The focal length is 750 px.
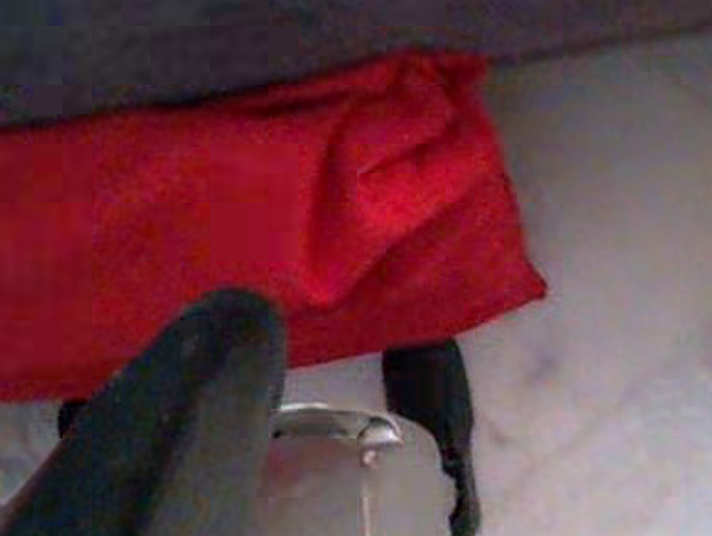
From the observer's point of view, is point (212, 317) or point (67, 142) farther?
point (67, 142)

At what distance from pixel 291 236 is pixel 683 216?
38.4cm

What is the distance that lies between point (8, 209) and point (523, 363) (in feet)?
1.306

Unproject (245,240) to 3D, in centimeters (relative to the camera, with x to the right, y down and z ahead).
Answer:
(-5.2, -1.3, 36.5)

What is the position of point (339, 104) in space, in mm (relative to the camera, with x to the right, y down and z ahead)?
(-7, -75, 347)

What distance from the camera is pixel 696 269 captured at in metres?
0.583

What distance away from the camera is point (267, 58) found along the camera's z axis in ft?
1.077

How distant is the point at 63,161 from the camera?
0.368 m

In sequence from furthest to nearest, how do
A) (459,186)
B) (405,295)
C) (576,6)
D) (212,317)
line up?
1. (405,295)
2. (459,186)
3. (576,6)
4. (212,317)

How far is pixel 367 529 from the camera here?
28.5 centimetres

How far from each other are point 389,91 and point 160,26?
102 millimetres

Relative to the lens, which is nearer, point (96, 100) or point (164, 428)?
point (164, 428)

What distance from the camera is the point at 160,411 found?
0.233 feet

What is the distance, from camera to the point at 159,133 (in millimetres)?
357

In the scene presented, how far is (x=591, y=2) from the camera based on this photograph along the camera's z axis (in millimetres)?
305

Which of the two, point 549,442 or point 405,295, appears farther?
point 549,442

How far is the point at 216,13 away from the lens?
294 mm

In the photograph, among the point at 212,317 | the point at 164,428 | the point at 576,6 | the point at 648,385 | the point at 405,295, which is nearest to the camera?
the point at 164,428

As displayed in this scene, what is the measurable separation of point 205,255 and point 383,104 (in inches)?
4.57

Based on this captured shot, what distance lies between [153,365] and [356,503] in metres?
0.226

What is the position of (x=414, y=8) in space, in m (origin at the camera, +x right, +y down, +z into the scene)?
(0.024, -0.104, 0.300)

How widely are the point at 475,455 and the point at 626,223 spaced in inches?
9.15

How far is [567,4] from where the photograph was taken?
12.01 inches
